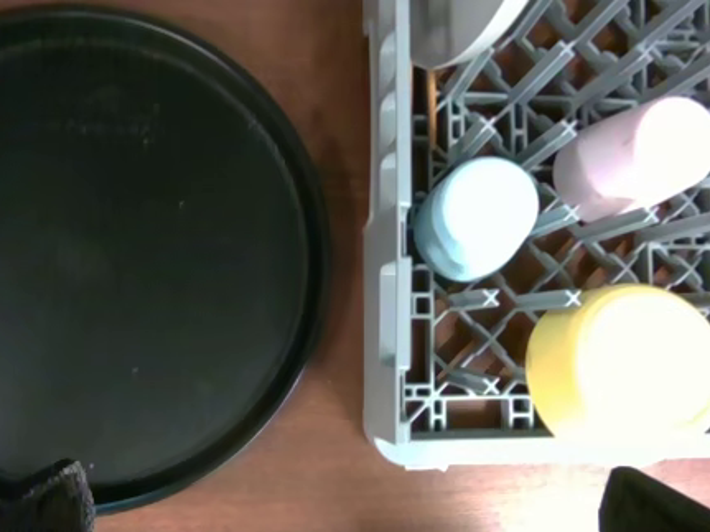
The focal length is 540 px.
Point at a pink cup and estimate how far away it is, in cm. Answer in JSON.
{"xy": [638, 155], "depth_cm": 32.4}
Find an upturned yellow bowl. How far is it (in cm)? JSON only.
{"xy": [630, 363], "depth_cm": 31.3}
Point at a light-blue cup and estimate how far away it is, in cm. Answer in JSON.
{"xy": [475, 214], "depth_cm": 31.4}
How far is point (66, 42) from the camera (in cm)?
40.6
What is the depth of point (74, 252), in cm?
39.7
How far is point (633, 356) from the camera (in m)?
0.314
